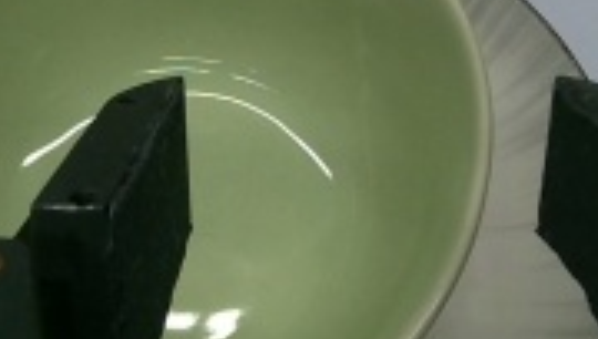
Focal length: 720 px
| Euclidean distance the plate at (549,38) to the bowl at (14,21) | 0.12m. |
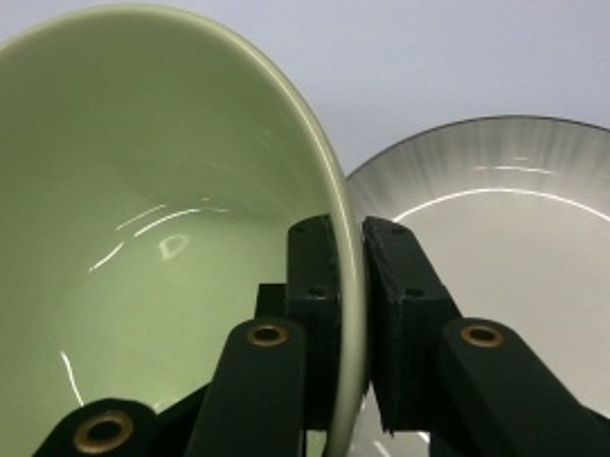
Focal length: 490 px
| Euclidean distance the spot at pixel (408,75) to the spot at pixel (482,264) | 0.12m. |
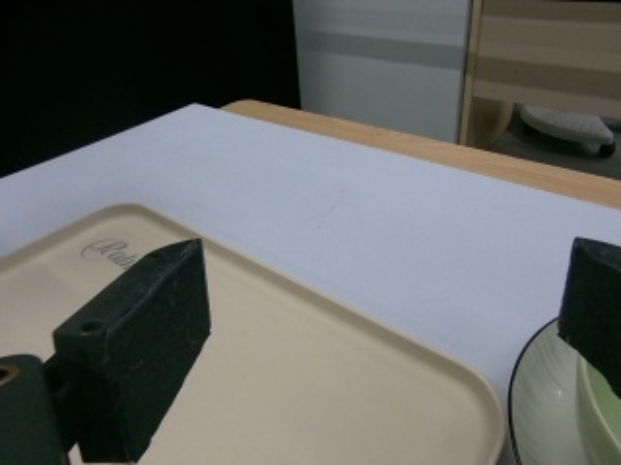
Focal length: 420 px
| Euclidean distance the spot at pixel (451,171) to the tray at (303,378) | 0.28m. |
